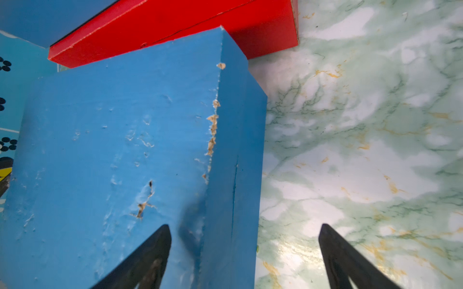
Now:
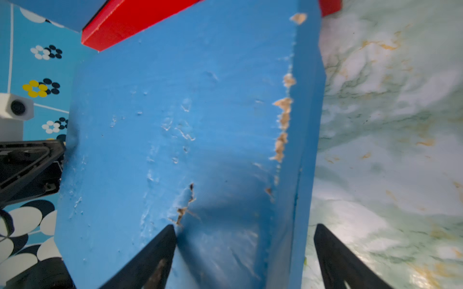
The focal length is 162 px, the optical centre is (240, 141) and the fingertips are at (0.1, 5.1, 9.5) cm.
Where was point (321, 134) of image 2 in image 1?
[289, 144]
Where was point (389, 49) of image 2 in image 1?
[334, 77]
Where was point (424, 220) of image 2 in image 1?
[368, 207]
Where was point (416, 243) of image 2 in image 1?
[365, 227]
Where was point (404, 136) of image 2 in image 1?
[350, 143]
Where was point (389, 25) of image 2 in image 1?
[333, 59]
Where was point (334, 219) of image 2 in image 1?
[304, 216]
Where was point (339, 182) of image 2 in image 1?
[306, 184]
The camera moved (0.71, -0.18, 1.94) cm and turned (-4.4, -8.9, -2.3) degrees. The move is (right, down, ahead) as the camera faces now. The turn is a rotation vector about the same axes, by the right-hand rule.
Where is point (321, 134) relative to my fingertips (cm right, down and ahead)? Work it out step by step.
In image 1: (289, 144)
Lens distortion: small
With the camera's turn undone = (289, 144) rotated by (4.4, 8.9, 2.3) degrees = (318, 134)
Disparity in x = 318 - 321 = -3 px, too small to triangulate
Depth by eye ~ 16.4 cm
Right of the camera = (x - centre x) * depth / focal length = (321 - 240) * 16.4 / 162 = 8.2 cm
Down from the camera = (y - centre y) * depth / focal length = (134 - 141) * 16.4 / 162 = -0.7 cm
Offset = (right, down, depth) - fingertips = (8.2, -0.7, 16.4) - (0.1, 5.1, 9.5) = (8.1, -5.8, 6.9) cm
If I closed now, would that point be between the fingertips? no
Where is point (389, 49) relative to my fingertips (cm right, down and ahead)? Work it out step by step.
In image 1: (334, 77)
Lens distortion: small, but non-square pixels can throw off triangulation
Depth by eye ~ 13.9 cm
Right of the camera ~ 12.9 cm
Down from the camera ~ -7.4 cm
Offset = (right, down, depth) - fingertips = (12.9, -7.4, 13.9) - (0.1, 5.1, 9.5) = (12.8, -12.5, 4.4) cm
If I closed now, would that point be between the fingertips? no
